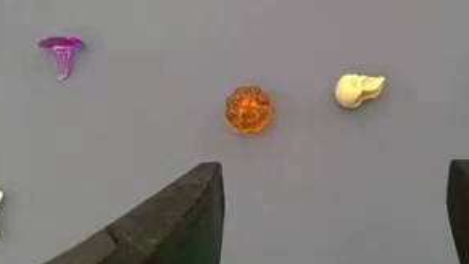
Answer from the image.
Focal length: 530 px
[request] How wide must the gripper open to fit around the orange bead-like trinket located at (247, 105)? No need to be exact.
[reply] 23mm
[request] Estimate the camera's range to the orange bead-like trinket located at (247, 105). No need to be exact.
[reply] 258mm
